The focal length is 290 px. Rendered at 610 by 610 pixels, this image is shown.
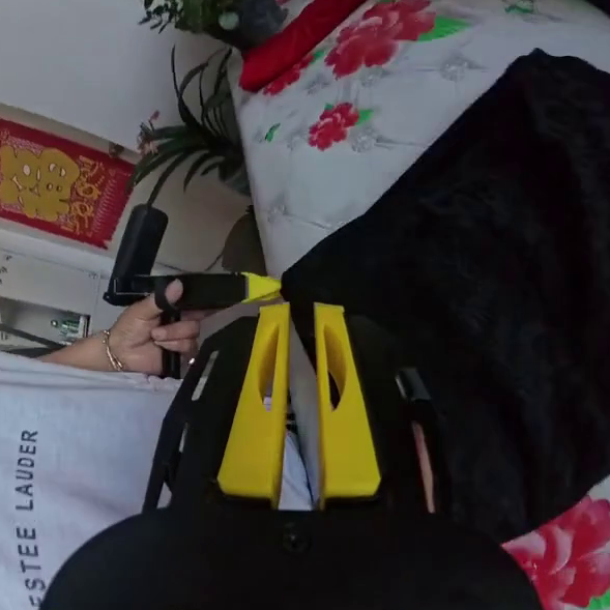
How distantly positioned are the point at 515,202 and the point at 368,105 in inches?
8.58

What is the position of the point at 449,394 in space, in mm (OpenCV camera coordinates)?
(102, 61, 184)

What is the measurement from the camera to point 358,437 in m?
0.07

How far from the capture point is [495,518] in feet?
0.45

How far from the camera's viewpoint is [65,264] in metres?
1.34

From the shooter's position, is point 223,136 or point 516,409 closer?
point 516,409

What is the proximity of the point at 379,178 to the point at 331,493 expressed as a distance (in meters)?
0.28

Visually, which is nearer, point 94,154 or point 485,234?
point 485,234

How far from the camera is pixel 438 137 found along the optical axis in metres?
0.23

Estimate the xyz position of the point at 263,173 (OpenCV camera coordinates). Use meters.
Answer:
(-0.060, -0.198, 0.410)

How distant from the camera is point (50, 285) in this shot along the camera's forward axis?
1.27 metres

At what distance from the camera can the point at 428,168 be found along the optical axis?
22.9 cm

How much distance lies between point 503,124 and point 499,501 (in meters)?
0.28

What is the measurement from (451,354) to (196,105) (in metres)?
1.13

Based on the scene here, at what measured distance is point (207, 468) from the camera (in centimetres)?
5.9

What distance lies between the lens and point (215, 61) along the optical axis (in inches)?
29.94

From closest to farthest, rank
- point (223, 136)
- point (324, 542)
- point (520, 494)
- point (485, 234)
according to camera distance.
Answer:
1. point (324, 542)
2. point (520, 494)
3. point (485, 234)
4. point (223, 136)

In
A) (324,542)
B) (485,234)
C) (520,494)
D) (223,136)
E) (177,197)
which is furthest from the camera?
(177,197)

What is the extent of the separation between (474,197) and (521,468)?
195 millimetres

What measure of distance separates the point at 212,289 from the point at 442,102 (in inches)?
11.37

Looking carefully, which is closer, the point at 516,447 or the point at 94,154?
the point at 516,447

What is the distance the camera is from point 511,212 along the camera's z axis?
0.18 m

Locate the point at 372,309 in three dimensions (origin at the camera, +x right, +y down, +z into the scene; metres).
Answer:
(0.055, 0.003, 0.236)
